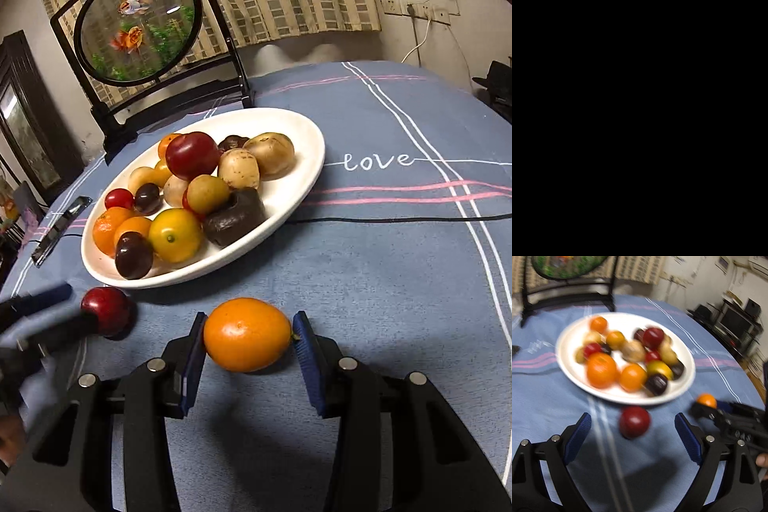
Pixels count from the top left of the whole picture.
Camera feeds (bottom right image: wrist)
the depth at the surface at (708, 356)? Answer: 300 millimetres.
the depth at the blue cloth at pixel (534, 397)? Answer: 123 millimetres.
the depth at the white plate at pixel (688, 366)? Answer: 216 millimetres.
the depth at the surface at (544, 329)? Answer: 215 millimetres.
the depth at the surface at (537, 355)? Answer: 164 millimetres.
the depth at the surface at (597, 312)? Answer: 339 millimetres.
